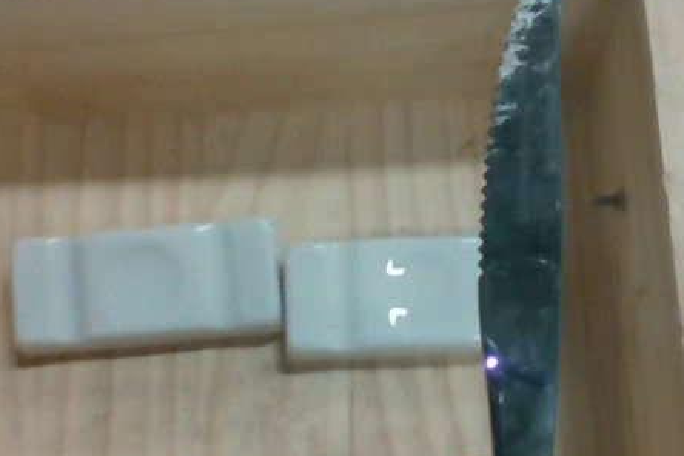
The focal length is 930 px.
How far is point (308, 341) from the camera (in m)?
0.346
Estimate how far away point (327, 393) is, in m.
0.358
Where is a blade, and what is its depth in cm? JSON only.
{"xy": [523, 181], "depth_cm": 17.1}
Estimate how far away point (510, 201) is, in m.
0.172
